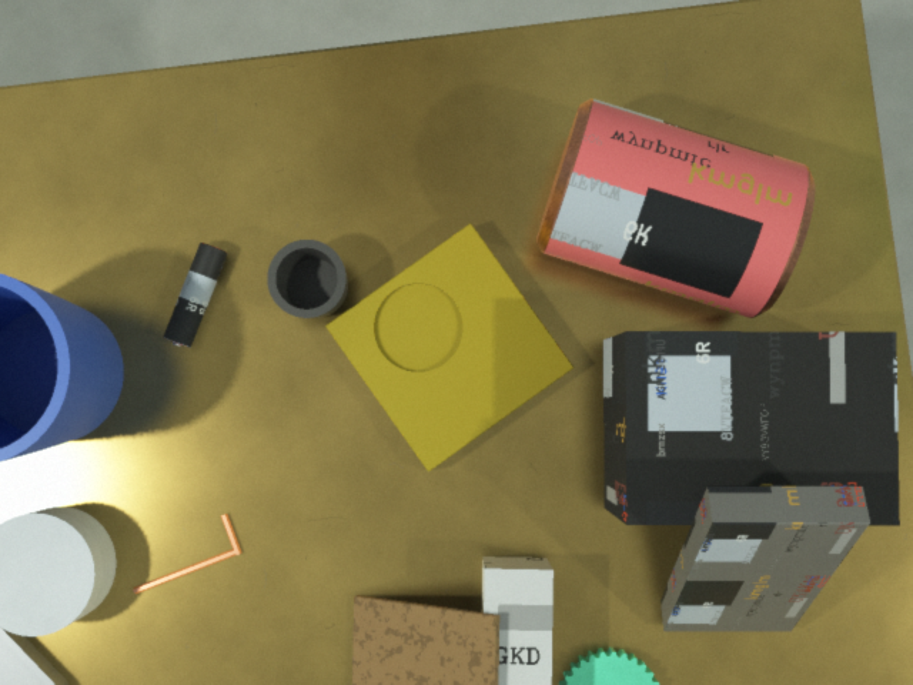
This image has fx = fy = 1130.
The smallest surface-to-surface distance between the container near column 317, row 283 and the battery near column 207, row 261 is 28 millimetres.
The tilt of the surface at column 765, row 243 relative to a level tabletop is 15°.
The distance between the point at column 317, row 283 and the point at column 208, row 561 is 145 millimetres.
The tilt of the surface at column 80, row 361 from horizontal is 87°.
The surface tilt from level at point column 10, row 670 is 0°.
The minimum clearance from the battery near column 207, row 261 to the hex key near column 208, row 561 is 83 millimetres.
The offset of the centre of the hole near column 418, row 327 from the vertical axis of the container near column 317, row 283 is 56 millimetres.
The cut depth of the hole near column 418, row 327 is 3 millimetres.
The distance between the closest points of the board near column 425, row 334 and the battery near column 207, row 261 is 59 millimetres.
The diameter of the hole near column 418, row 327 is 43 millimetres.
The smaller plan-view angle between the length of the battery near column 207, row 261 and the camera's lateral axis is 69°.
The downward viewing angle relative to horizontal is 87°.
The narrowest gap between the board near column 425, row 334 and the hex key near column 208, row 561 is 93 millimetres.
